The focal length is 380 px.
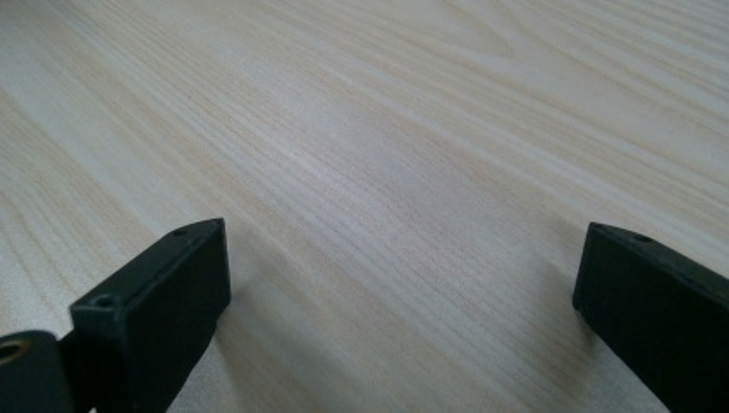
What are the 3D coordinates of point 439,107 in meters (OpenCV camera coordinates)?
(0.026, -0.034, 0.130)

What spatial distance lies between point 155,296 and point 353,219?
61mm

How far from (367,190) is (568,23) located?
11.3cm

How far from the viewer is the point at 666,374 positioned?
0.06m

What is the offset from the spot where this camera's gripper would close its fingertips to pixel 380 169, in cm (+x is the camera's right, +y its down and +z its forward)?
(-0.3, -1.8, 0.6)

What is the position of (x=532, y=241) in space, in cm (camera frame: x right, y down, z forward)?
(4.9, 1.0, 10.8)

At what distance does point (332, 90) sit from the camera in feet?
0.44

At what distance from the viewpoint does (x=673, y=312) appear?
2.40 inches

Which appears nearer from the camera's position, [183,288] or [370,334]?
[183,288]

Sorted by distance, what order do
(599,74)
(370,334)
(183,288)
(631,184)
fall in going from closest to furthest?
1. (183,288)
2. (370,334)
3. (631,184)
4. (599,74)

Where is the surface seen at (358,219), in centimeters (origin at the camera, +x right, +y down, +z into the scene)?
(-0.2, 0.4, 11.1)

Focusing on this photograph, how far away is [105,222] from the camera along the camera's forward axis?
0.361 ft

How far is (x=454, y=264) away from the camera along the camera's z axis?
0.344 feet

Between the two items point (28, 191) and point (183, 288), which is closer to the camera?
point (183, 288)

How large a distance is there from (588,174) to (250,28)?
0.14 m

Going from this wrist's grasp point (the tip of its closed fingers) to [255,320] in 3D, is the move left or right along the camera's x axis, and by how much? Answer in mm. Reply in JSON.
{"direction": "left", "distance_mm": 37}

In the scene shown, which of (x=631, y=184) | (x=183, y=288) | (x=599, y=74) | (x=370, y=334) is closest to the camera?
(x=183, y=288)

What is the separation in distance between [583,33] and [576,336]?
0.393ft

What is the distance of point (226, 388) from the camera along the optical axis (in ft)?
0.30

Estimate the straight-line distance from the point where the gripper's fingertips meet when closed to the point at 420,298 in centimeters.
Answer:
2.3

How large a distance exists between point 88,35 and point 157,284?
0.464 feet

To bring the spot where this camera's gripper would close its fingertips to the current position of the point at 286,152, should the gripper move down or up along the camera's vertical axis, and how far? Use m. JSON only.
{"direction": "up", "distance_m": 0.024}

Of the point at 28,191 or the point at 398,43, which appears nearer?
the point at 28,191

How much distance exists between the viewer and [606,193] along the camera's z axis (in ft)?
0.38

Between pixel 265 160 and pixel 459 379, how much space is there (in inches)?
3.32

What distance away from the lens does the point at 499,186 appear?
0.12 m

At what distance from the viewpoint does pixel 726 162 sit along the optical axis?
0.12 meters
